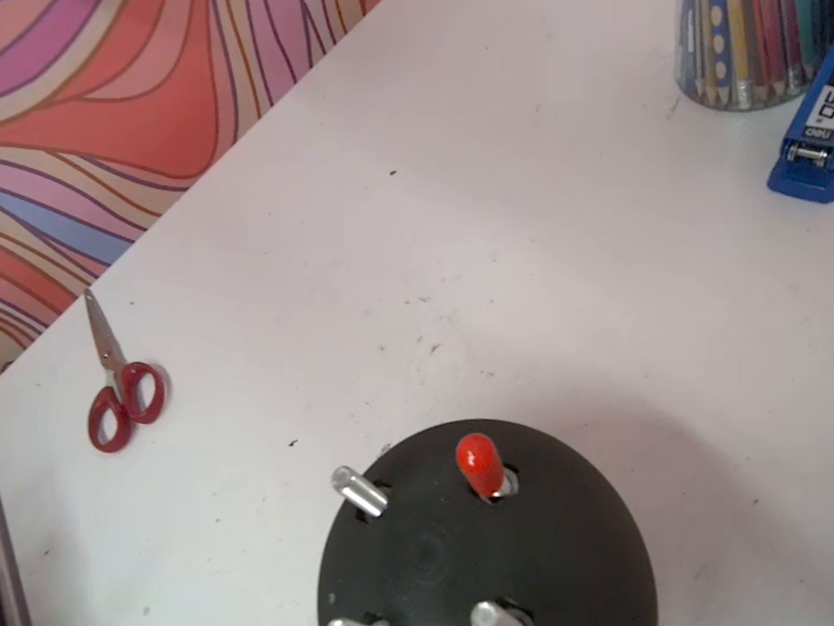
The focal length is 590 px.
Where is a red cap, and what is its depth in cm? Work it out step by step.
Location: (475, 453)
Edges: (466, 436), (495, 493)
Size in pixels = sqrt((495 - 466)^2 + (493 - 436)^2) = 64 px
Real size: about 1.9 cm
Distance = focal length * real size / size in pixels = 590 * 1.9 / 64 = 17.5 cm
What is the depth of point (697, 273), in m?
0.309
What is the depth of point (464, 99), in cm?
44.0
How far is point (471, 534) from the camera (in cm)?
17.5
